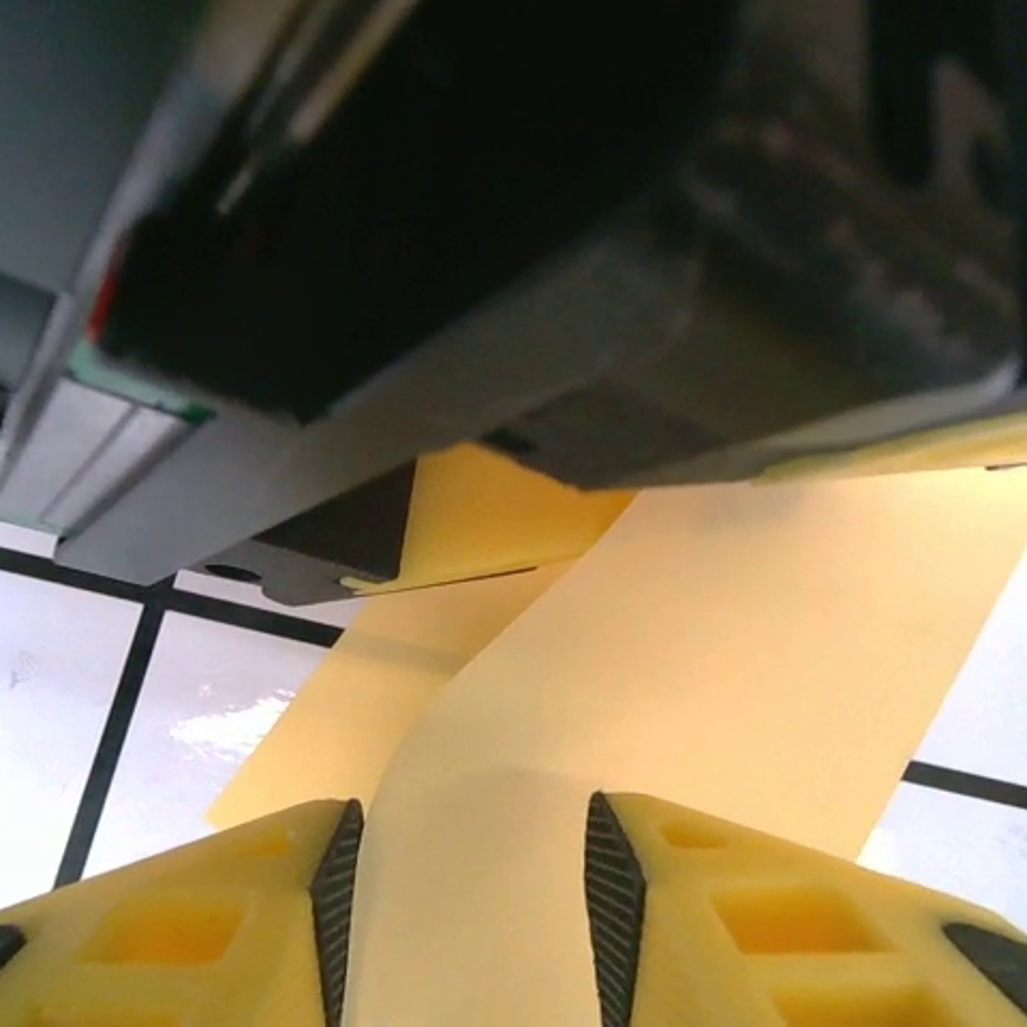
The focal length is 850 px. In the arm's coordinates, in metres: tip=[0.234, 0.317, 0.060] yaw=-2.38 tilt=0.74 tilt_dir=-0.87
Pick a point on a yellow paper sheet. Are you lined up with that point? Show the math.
Yellow paper sheet: pixel (747, 657)
Spot straight below the gripper: (458, 810)
Error right in the image ≈ 0.053 m
Error up in the image ≈ 0.025 m
Image right, in the arm's axes = (cos(yaw), sin(yaw)) = (cos(-2.38), sin(-2.38)) = (-0.724, -0.690)
Image up, in the arm's axes = (-sin(yaw), cos(yaw)) = (0.690, -0.724)
Move = error right * image right + error up * image up = 0.053 * (-0.724, -0.690) + 0.025 * (0.690, -0.724) = (-0.021, -0.055) m
Goal = tip + move = (0.234, 0.317) + (-0.021, -0.055) = (0.213, 0.262) m
Distance to move = sqrt((-0.021)^2 + (-0.055)^2) = 0.059 m
Lined up (within 0.02 m)? 0.059 >= 0.02, so no
